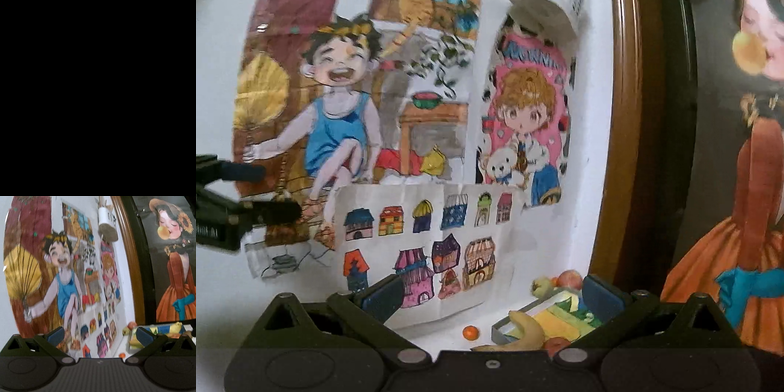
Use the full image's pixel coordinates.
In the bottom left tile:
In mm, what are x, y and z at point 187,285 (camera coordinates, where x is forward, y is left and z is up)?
(770, -812, 93)

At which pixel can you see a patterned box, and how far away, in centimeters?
(159, 329), 65.2 centimeters

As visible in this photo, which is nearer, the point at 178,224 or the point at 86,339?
the point at 86,339

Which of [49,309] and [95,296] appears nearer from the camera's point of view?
[49,309]

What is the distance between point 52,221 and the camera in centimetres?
24.7

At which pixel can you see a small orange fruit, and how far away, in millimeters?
[122, 354], 487 millimeters

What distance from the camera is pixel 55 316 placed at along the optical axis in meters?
0.241

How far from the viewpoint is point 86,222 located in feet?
1.341

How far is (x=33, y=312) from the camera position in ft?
0.614

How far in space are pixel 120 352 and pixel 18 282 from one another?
22.43 inches

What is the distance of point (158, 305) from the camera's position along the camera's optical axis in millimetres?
921

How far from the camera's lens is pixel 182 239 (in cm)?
71.1

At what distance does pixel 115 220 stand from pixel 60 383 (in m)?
0.751

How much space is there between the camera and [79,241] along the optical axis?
357mm

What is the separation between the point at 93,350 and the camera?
0.367 m

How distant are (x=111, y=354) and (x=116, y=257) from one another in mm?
615

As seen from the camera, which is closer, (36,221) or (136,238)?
(36,221)

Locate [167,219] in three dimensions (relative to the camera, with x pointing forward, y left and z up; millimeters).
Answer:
(720, -642, 719)

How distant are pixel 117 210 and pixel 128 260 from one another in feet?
1.436
